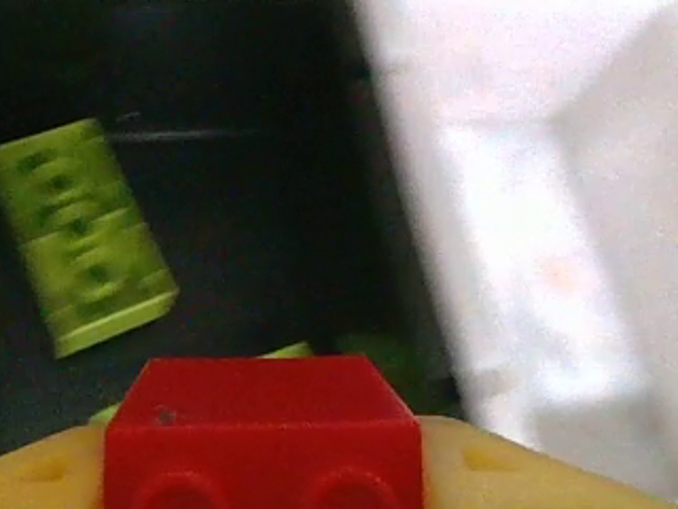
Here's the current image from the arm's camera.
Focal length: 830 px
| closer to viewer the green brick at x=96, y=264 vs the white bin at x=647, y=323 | the green brick |
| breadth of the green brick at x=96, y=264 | 3.6 cm |
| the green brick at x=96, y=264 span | 6.5 cm |
